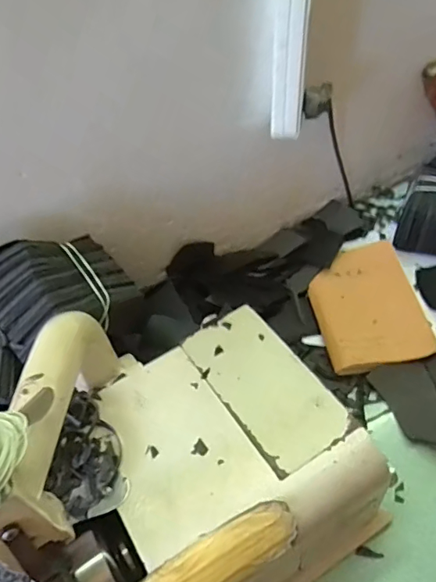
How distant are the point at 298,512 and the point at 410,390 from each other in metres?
0.267

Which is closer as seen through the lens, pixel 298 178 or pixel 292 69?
pixel 292 69

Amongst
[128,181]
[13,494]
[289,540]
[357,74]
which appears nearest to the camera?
[13,494]

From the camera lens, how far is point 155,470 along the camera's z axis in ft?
1.448

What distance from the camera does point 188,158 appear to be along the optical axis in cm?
63.1

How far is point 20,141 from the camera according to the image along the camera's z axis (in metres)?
0.515

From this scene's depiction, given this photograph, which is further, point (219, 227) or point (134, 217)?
point (219, 227)

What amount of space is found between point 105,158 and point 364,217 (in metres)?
0.431

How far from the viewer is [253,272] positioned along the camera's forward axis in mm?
726

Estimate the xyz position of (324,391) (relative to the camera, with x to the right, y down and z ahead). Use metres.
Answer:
(0.102, 0.097, 0.479)

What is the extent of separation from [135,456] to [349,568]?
253 mm

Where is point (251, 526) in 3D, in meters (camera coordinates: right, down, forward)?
(0.027, 0.192, 0.402)

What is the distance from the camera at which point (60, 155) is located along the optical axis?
0.547 metres

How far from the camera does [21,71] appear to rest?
1.561 ft

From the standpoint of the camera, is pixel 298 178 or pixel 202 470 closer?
pixel 202 470

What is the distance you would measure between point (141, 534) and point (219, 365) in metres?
0.177

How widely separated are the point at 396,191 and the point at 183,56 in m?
0.481

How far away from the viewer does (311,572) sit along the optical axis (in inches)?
19.23

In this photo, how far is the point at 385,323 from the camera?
67.2cm

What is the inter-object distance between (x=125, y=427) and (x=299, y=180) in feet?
1.520

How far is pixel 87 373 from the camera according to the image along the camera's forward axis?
494 millimetres

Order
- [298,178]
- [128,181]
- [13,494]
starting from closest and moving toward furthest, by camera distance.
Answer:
[13,494] → [128,181] → [298,178]

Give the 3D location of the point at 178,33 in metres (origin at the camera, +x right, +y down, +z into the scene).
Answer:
(-0.042, -0.271, 0.549)
